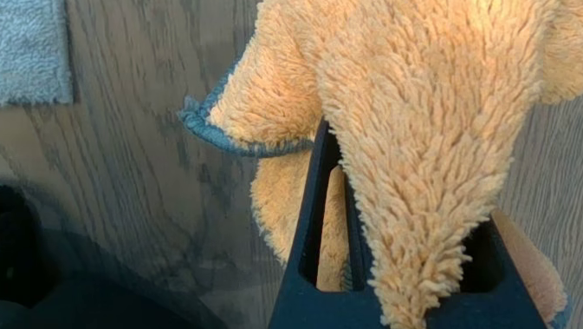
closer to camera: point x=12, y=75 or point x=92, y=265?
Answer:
Point x=12, y=75.
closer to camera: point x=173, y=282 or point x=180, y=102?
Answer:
Point x=180, y=102.
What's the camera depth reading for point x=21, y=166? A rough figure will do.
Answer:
53 centimetres.
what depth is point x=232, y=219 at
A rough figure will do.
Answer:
53 centimetres.
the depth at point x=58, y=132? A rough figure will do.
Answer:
51 centimetres.
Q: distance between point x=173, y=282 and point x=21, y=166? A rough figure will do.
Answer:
18 centimetres.
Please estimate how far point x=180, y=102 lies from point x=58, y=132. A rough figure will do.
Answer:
12 centimetres.
